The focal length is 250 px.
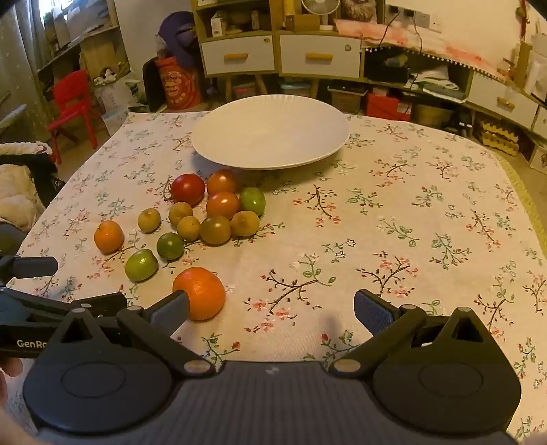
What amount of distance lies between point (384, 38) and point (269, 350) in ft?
3.821

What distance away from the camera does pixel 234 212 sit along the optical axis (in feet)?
0.840

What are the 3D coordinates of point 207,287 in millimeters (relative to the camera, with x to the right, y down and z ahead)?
(-47, 40, 181)

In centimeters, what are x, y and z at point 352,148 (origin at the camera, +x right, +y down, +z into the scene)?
(11.4, -11.9, 33.1)

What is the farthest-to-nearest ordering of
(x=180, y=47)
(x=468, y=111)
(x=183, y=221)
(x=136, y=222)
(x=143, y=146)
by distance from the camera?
(x=180, y=47), (x=468, y=111), (x=143, y=146), (x=136, y=222), (x=183, y=221)

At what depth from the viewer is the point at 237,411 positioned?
0.042 meters

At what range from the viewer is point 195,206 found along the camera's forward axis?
285 mm

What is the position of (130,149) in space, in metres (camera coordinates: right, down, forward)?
(-0.256, -0.151, 0.395)

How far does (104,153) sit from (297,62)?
36.43 inches

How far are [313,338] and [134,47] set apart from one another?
1.952 meters

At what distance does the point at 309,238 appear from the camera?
0.236 metres

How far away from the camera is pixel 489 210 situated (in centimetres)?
23.4

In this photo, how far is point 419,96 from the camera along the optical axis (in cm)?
90.2

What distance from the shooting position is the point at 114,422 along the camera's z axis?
3.2 centimetres

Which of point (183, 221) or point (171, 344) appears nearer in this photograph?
point (171, 344)

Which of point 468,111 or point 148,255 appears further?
point 468,111

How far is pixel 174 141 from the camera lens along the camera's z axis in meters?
0.382

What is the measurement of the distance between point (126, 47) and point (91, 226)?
1.761 meters

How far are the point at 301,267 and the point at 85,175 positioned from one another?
41.8cm

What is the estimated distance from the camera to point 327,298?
19.7 cm

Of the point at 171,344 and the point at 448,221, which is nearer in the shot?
the point at 171,344

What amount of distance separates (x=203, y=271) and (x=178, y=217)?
0.290 ft

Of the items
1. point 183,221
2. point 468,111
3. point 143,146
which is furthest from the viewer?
point 468,111
